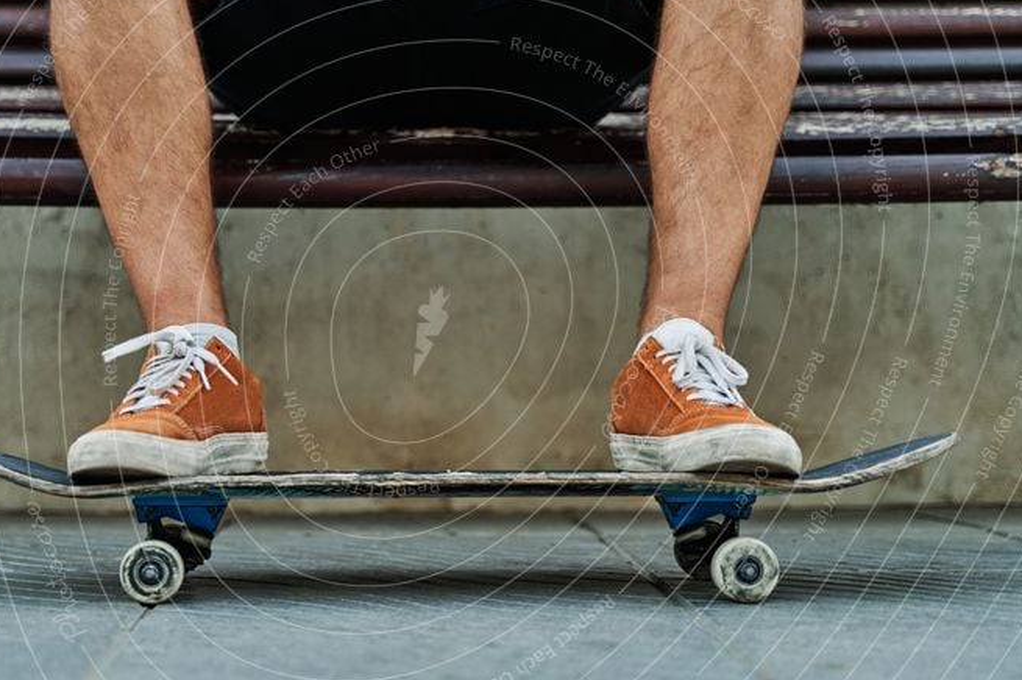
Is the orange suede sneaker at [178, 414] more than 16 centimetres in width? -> no
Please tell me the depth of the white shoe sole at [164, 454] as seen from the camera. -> 137 centimetres
